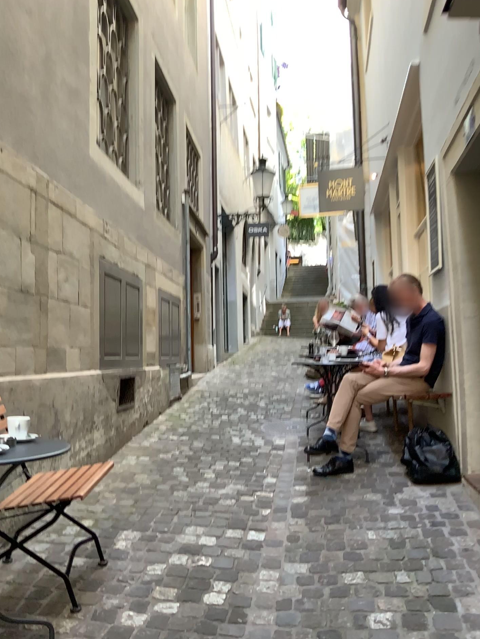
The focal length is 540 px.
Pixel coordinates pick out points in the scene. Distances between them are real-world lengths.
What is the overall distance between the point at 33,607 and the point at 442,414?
2.81 meters

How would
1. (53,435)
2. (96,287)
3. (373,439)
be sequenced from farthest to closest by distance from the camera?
1. (373,439)
2. (96,287)
3. (53,435)

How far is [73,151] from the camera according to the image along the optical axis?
3.78 meters

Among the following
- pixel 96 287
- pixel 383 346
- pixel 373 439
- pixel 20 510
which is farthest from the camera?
pixel 383 346

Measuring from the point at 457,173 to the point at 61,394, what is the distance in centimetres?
286

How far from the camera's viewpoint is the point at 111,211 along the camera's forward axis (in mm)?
4542

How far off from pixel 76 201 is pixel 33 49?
94cm

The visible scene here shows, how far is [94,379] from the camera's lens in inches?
156

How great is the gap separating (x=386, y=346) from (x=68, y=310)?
8.88 ft

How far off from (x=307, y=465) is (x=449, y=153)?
2294 millimetres

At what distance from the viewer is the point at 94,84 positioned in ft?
13.7

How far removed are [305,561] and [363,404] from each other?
1.47 m

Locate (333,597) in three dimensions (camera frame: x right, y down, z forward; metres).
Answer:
(0.38, 1.14, 2.21)

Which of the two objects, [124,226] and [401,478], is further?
[124,226]

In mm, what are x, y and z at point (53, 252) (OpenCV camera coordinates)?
(-1158, -417, 3365)

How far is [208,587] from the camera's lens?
2.33 m

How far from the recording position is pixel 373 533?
9.01 ft

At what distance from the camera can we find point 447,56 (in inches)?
133

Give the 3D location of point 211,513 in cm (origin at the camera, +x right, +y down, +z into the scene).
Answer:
(-17, 112, 312)

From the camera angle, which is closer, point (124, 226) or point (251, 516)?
point (251, 516)

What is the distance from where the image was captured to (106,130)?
15.0 ft

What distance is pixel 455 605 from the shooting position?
6.83 feet
